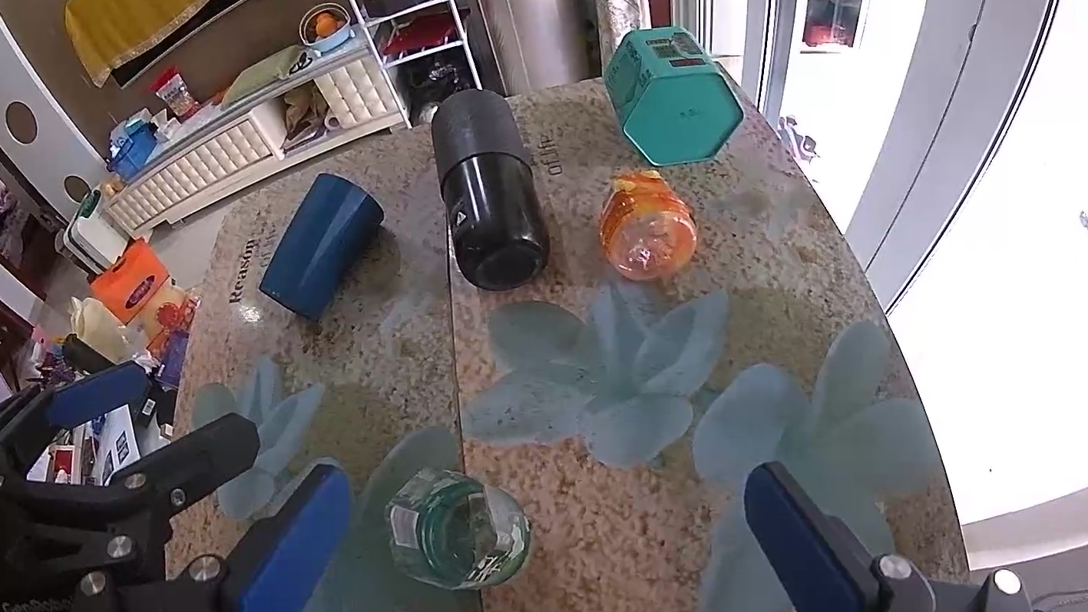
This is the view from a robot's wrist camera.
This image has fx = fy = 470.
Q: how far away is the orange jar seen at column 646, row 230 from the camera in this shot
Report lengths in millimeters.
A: 298 millimeters.
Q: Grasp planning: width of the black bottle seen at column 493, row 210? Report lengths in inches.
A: 2.7 inches.
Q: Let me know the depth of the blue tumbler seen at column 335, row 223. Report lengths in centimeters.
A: 35.7 centimeters.
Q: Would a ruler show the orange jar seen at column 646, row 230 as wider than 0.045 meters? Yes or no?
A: Yes.
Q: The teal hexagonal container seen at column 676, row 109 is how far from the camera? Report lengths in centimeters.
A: 33.9 centimeters.
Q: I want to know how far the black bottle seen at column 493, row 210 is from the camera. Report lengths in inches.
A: 12.2 inches.
